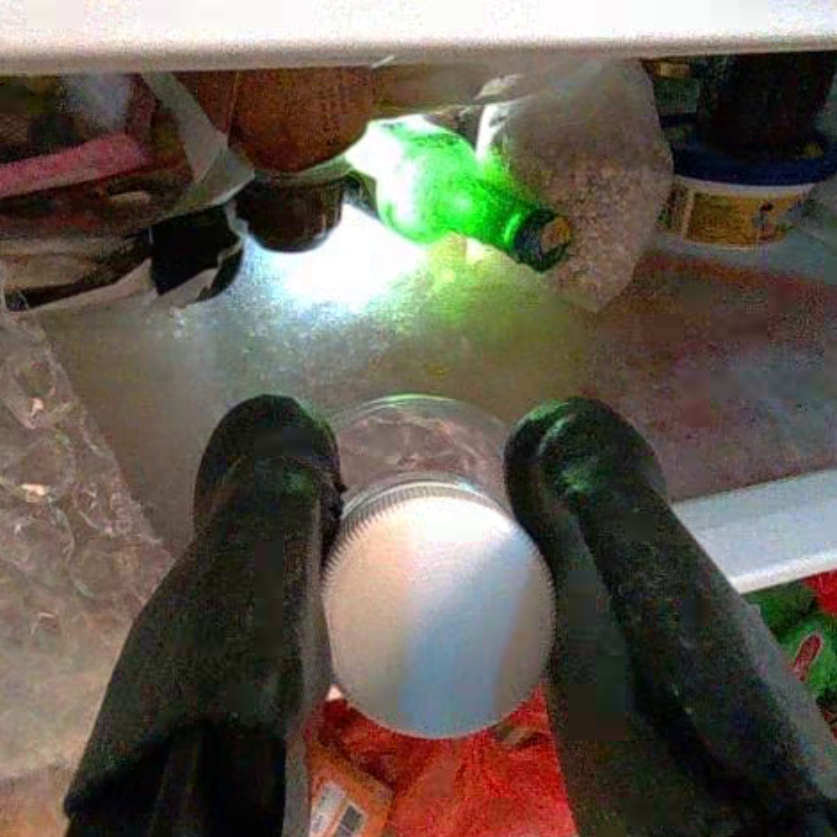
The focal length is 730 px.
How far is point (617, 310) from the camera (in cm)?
35.8
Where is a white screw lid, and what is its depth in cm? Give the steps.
Position in the image: (437, 592)
Edges: (420, 481), (460, 735)
Size in the image = √((460 − 420)² + (735 − 481)²) = 257 px
Real size ≈ 2.7 cm
Distance from the camera = focal length × real size / size in the image = 730 × 2.7 / 257 = 7.7 cm
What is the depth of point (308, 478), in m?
0.08
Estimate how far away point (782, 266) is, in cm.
40.2
